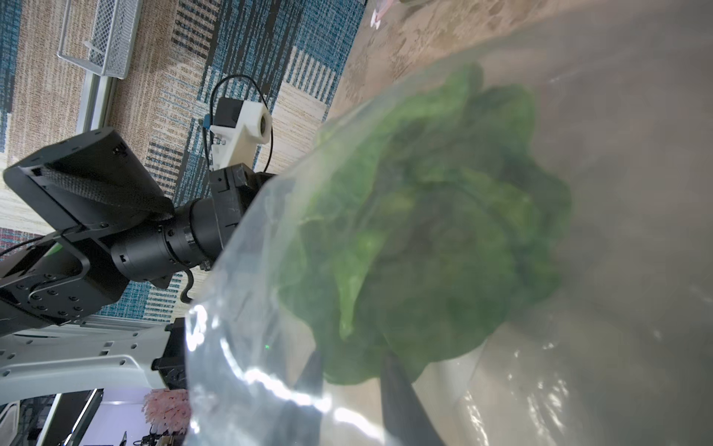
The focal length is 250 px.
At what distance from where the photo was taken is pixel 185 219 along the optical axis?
21.9 centimetres

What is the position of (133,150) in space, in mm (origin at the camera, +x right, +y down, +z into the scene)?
(-452, -136, 516)

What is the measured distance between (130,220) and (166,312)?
588mm

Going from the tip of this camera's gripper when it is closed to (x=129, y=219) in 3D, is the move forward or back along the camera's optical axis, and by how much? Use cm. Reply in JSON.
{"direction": "forward", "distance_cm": 10.6}

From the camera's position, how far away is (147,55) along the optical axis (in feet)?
1.544

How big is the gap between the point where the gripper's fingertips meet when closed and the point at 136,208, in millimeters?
210

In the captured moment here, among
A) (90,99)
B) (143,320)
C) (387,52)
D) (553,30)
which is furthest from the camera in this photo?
(143,320)

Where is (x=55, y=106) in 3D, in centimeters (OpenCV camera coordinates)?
(-53.9, -19.3, 45.3)

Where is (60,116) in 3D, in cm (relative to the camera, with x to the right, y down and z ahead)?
(-53.7, -18.0, 46.0)

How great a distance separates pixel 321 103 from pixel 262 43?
0.160 metres

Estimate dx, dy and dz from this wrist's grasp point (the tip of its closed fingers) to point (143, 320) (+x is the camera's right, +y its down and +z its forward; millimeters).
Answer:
(-535, 186, 543)

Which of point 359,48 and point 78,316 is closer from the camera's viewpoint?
point 78,316

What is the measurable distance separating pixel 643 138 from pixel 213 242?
266 millimetres

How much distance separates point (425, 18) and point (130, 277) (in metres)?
0.377

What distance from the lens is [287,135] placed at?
1.970 ft

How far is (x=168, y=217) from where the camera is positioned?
0.726ft

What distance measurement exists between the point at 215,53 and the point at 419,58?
0.448m

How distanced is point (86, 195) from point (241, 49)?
45.8 centimetres

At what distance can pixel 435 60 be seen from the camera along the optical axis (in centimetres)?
23.4

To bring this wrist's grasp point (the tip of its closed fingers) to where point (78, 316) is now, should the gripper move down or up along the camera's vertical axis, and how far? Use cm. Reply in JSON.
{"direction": "down", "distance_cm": 2.8}

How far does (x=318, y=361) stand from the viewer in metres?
0.096

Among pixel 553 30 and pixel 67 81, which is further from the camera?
pixel 67 81

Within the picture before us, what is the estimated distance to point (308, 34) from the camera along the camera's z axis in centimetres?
54.1

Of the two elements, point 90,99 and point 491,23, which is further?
point 90,99

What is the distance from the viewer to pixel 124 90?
1.569 ft

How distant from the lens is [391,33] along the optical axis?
341 millimetres

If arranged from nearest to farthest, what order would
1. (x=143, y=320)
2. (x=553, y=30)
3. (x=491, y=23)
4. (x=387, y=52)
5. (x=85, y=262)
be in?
(x=553, y=30), (x=491, y=23), (x=85, y=262), (x=387, y=52), (x=143, y=320)
